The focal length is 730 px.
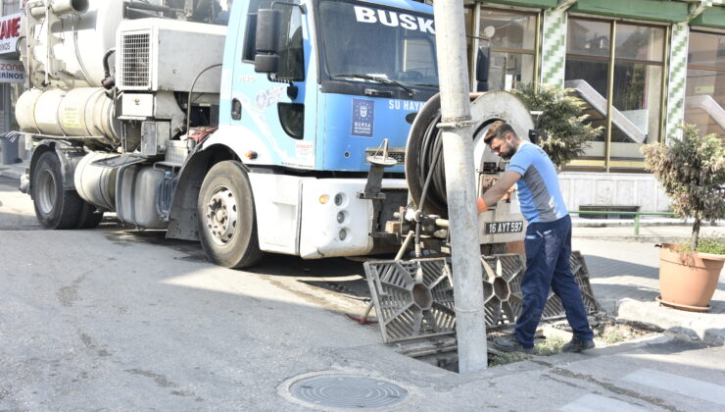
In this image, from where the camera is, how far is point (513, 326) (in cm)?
627

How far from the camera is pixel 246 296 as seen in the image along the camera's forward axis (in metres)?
6.78

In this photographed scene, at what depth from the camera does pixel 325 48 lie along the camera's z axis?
22.5ft

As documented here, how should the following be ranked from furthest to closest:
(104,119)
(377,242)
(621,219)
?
(621,219) > (104,119) > (377,242)

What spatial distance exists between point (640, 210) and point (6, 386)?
14760 millimetres

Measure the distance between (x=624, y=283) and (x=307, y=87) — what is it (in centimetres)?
443

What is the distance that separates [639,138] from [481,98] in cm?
1190

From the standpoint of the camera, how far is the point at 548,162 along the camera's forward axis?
5.60m

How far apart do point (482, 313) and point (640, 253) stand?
722 cm

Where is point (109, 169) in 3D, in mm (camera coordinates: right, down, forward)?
(-3263, -473, 9445)

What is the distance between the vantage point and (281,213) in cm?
712

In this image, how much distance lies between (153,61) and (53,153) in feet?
10.4

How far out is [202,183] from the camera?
8297mm

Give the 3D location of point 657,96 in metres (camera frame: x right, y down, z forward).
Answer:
(6.91, -2.56, 17.16)

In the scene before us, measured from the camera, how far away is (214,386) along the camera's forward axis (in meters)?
4.38

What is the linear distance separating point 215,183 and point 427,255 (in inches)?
98.9

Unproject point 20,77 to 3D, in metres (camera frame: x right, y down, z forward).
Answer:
(-10.98, -4.13, 23.50)

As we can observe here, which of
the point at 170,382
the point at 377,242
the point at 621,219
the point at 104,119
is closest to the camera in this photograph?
the point at 170,382

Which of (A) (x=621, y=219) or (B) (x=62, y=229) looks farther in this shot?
(A) (x=621, y=219)

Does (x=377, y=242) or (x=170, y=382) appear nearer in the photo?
(x=170, y=382)

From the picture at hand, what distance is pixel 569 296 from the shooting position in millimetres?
5727

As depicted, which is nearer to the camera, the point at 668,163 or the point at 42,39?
the point at 668,163

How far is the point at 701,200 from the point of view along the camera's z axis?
7.27 m
